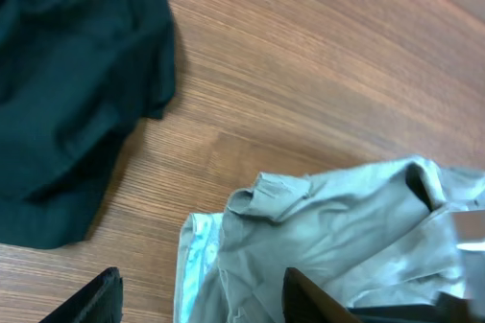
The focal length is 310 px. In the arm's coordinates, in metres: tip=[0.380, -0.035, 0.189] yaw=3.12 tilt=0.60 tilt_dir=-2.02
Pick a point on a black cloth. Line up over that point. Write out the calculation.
Black cloth: at (35, 77)
Where the gripper would land: (144, 225)
Error right in the image ≈ -0.081 m
Error up in the image ≈ 0.104 m
Image right, in the arm's axes = (cos(yaw), sin(yaw)) = (cos(3.12), sin(3.12)) = (-1.000, 0.022)
Image up, in the arm's axes = (-sin(yaw), cos(yaw)) = (-0.022, -1.000)
Move = error right * image right + error up * image up = -0.081 * (-1.000, 0.022) + 0.104 * (-0.022, -1.000) = (0.079, -0.106) m
Goal = tip + move = (0.380, -0.035) + (0.079, -0.106) = (0.459, -0.141) m
Length of the move = sqrt(0.079^2 + (-0.106)^2) = 0.132 m
Lined up to begin with (within 0.02 m)? 0.132 >= 0.02, so no
